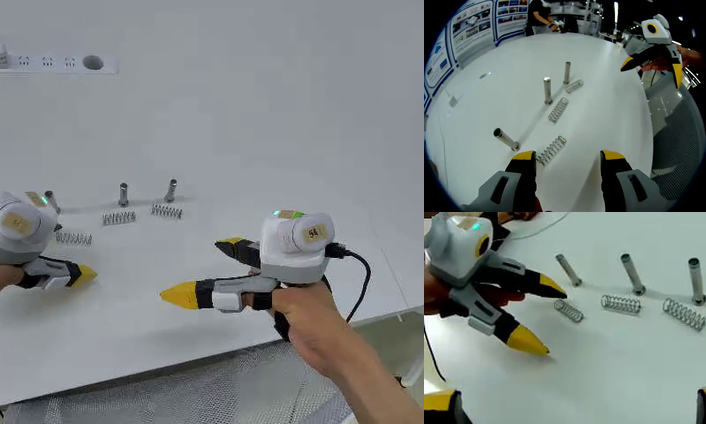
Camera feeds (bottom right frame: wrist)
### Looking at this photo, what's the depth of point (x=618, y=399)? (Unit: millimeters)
206 millimeters.

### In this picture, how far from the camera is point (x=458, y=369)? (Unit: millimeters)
373 millimeters.

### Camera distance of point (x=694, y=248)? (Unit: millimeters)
264 millimeters.

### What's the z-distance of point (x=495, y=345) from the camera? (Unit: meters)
0.361 meters.

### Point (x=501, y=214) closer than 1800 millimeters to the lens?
Yes.

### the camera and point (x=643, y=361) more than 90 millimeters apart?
Yes.

